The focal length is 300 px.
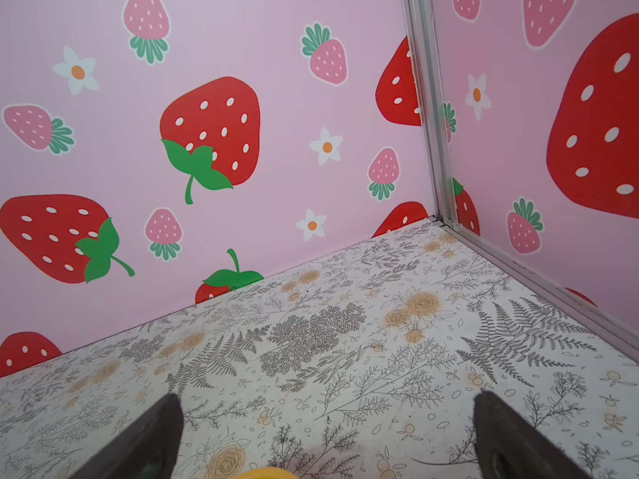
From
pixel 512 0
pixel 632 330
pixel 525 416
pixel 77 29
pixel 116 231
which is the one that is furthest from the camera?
pixel 116 231

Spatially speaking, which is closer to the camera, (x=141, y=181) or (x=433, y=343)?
(x=433, y=343)

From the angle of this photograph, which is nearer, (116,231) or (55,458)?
(55,458)

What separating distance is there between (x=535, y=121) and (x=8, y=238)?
855mm

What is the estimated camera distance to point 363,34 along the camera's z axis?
0.518 m

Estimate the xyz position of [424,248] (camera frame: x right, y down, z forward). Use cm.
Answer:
(18.1, 1.5, 51.2)

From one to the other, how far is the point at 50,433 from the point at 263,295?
12.94 inches

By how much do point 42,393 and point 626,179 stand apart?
0.830 meters

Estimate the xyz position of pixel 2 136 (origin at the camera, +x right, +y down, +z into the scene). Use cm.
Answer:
(-51.7, -15.7, 50.5)

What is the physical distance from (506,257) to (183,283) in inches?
24.02

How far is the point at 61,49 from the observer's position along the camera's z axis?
476 millimetres

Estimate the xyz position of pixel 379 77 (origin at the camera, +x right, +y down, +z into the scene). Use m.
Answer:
(0.111, -0.278, 0.544)

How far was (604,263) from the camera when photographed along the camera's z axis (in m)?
0.318

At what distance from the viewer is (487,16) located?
0.372m

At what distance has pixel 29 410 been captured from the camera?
0.475 meters

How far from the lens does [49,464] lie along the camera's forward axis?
14.52 inches

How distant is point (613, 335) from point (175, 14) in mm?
692

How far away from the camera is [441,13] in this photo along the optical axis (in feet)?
1.511

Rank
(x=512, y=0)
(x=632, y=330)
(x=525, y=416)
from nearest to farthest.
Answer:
(x=525, y=416) → (x=632, y=330) → (x=512, y=0)

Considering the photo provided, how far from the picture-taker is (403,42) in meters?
0.529

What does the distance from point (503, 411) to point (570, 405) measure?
237 millimetres

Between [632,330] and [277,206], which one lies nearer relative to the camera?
[632,330]

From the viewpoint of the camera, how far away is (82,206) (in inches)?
21.84
